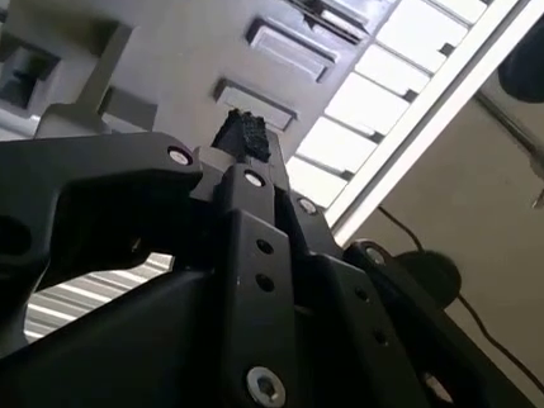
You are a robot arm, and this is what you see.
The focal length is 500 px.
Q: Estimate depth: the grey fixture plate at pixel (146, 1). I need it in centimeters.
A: 30 cm.
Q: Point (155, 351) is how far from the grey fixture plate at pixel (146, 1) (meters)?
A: 0.28 m.
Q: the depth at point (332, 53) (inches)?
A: 13 in.
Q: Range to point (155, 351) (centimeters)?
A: 7 cm.
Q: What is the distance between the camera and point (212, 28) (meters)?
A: 0.31 m.
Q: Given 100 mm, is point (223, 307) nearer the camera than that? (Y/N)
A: Y.
